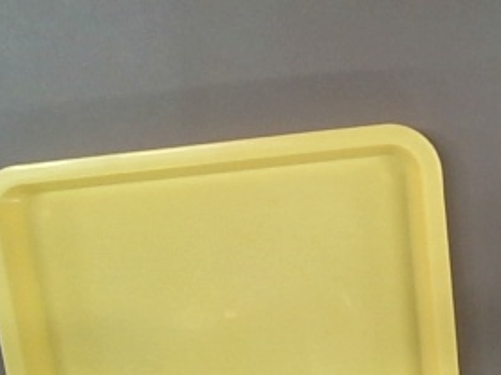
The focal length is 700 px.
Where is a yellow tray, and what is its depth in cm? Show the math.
Position in the image: (227, 310)
Edges: (1, 339), (451, 294)
Size in the image = √((451 − 1)² + (339 − 294)²) = 452 px
Physical size ≈ 33.1 cm
Distance from the camera = focal length × physical size ÷ size in the image = 700 × 33.1 ÷ 452 = 51.3 cm
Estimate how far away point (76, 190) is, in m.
0.518
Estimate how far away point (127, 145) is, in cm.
51.4
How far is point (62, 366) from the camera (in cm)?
54.0
